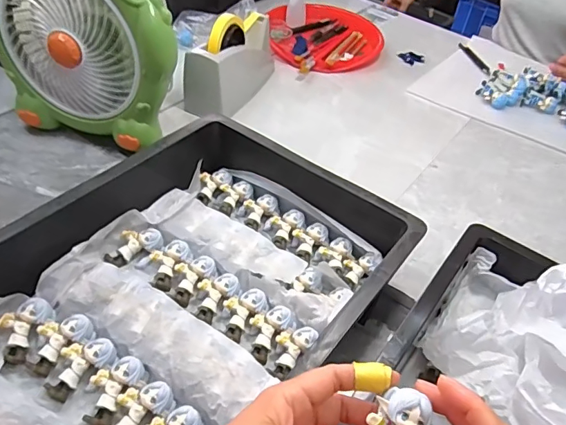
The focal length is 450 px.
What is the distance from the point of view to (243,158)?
0.614m

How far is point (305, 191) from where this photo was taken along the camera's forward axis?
1.978 feet

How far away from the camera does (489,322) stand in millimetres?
426

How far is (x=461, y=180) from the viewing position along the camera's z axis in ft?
2.213

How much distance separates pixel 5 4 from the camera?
0.592m

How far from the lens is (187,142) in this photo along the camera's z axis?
54.6 centimetres

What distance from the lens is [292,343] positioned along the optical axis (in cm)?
42.8

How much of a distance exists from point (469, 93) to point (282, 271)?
1.874ft

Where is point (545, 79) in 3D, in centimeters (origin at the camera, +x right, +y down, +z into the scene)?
(50.3, -25.4, 86.0)

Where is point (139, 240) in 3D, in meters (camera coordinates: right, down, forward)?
(-0.156, 0.032, 0.506)

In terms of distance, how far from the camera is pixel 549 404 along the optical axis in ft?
1.120

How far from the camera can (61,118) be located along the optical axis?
0.663 metres

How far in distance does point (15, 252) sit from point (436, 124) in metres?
0.642

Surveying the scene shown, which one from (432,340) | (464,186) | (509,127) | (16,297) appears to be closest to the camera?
(432,340)

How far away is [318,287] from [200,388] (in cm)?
16.8

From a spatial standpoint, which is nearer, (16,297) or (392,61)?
(16,297)

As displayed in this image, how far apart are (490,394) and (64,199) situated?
43.6cm

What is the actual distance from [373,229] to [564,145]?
43.7 centimetres

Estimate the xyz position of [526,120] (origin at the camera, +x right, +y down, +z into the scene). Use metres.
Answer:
(0.429, -0.160, 0.787)

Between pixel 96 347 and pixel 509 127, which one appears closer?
pixel 96 347

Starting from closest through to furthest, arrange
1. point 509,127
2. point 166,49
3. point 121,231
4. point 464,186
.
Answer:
point 121,231 → point 166,49 → point 464,186 → point 509,127

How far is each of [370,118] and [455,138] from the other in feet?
0.475

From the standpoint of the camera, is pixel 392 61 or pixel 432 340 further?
pixel 392 61
